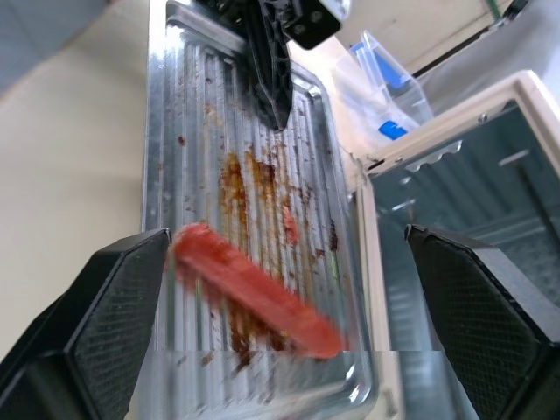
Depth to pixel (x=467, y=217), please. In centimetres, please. 42.2
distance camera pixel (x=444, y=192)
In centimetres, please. 40.2
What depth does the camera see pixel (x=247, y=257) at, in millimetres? 160
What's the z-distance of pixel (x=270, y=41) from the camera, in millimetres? 194
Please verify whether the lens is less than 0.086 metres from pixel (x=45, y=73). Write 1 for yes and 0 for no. 0
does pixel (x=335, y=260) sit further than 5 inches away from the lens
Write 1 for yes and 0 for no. 1
